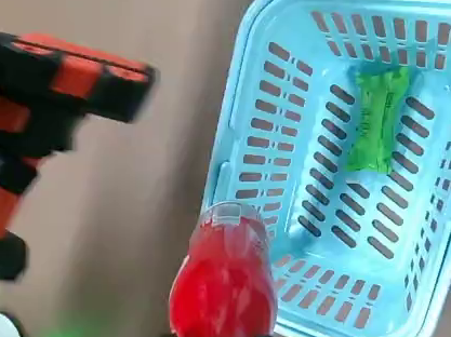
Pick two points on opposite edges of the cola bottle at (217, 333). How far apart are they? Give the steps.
Real size ≈ 3.6 cm
Opposite edges: (174, 333), (268, 334)
Apparent size = √((268 - 174)² + (334 - 333)²) = 94 px
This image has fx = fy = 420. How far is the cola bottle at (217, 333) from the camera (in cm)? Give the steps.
Distance from the camera = focal length × real size / apparent size = 420 × 3.6 / 94 = 16.1 cm
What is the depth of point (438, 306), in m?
0.348
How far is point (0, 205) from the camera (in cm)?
28.8
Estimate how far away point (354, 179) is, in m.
0.535
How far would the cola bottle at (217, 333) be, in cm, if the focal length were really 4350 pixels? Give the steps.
Distance from the camera = focal length × real size / apparent size = 4350 × 3.6 / 94 = 166.6 cm
